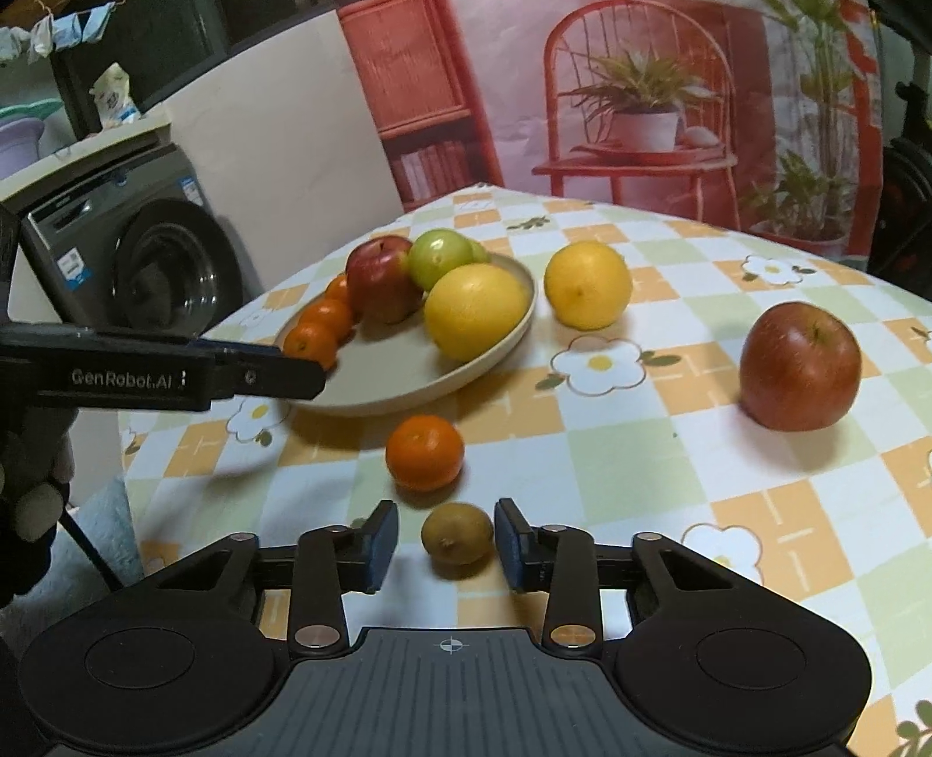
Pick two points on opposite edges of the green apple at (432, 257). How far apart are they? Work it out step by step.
Real size ~ 4.3 cm
Edges: (409, 273), (464, 237)
Size in the image = sqrt((464 - 409)**2 + (273 - 237)**2) = 66 px
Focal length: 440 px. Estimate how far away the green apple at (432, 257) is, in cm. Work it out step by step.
Distance = focal length * real size / size in the image = 440 * 4.3 / 66 = 28.7 cm
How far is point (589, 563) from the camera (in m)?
0.080
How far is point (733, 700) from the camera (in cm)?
3.7
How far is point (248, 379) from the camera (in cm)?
16.1
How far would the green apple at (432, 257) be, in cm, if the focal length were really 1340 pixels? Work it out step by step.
Distance = focal length * real size / size in the image = 1340 * 4.3 / 66 = 87.3 cm
